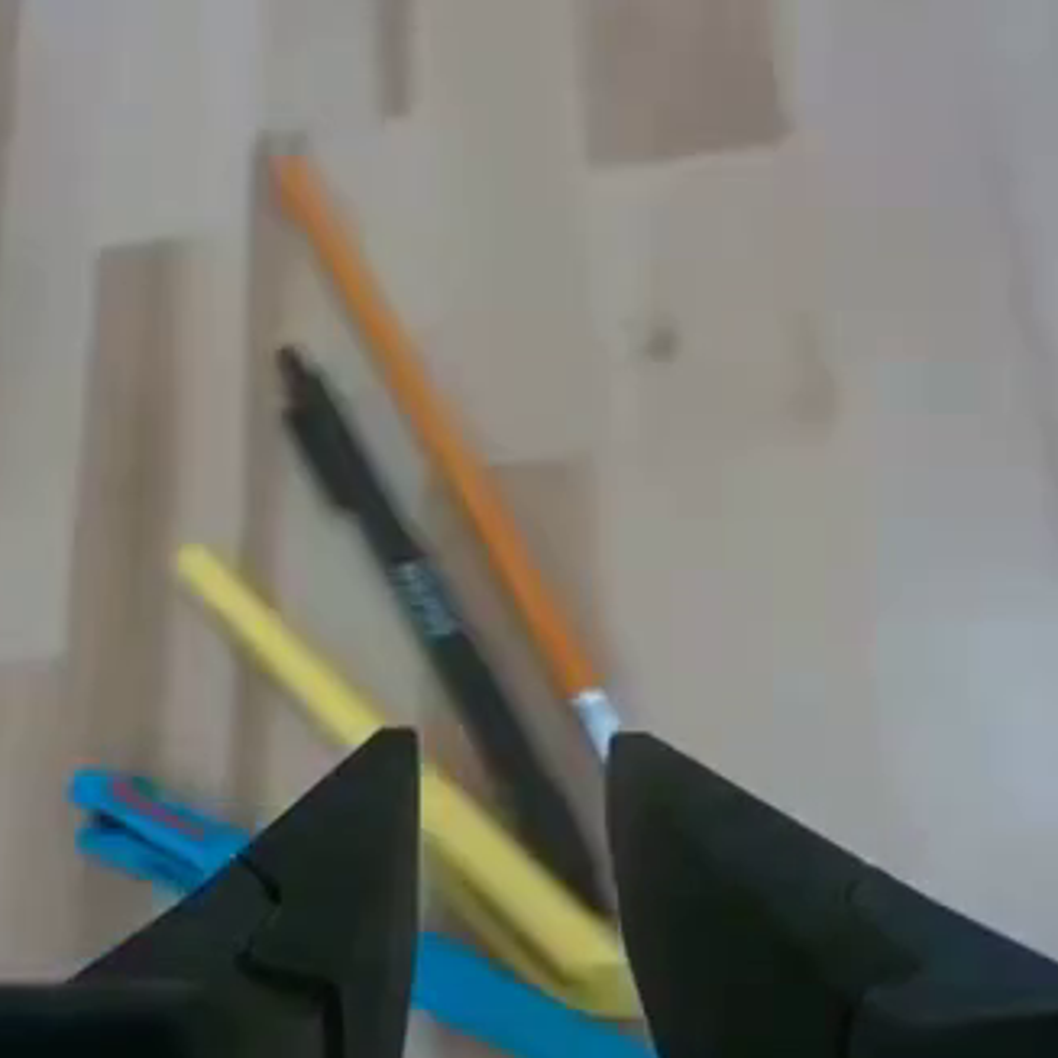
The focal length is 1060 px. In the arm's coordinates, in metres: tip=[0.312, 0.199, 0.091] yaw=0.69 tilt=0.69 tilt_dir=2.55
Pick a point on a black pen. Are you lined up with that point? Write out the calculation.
Black pen: pixel (428, 616)
Spot straight below the gripper: (592, 842)
Gap right in the picture: about -0.031 m
Gap up in the picture: about 0.047 m
Picture right, in the arm's axes = (cos(yaw), sin(yaw)) = (cos(0.69), sin(0.69)) = (0.771, 0.637)
Picture up, in the arm's axes = (-sin(yaw), cos(yaw)) = (-0.637, 0.771)
Move = gap right * picture right + gap up * picture up = -0.031 * (0.771, 0.637) + 0.047 * (-0.637, 0.771) = (-0.054, 0.016) m
Target = tip + move = (0.312, 0.199) + (-0.054, 0.016) = (0.258, 0.215) m
Distance to move = sqrt((-0.054)^2 + 0.016^2) = 0.056 m
Lined up (within 0.02 m)? 0.056 >= 0.02, so no
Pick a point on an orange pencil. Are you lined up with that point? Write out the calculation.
Orange pencil: pixel (428, 409)
Spot straight below the gripper: (592, 842)
Gap right in the picture: about -0.032 m
Gap up in the picture: about 0.096 m
Picture right, in the arm's axes = (cos(yaw), sin(yaw)) = (cos(0.69), sin(0.69)) = (0.771, 0.637)
Picture up, in the arm's axes = (-sin(yaw), cos(yaw)) = (-0.637, 0.771)
Move = gap right * picture right + gap up * picture up = -0.032 * (0.771, 0.637) + 0.096 * (-0.637, 0.771) = (-0.086, 0.054) m
Target = tip + move = (0.312, 0.199) + (-0.086, 0.054) = (0.226, 0.253) m
Distance to move = sqrt((-0.086)^2 + 0.054^2) = 0.102 m
Lined up (within 0.02 m)? 0.102 >= 0.02, so no
